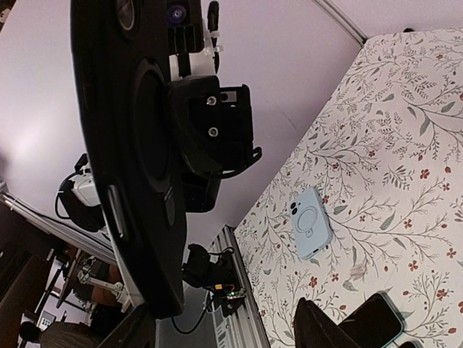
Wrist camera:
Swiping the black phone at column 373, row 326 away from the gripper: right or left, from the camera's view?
Right.
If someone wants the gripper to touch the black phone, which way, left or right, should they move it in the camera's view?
Right.
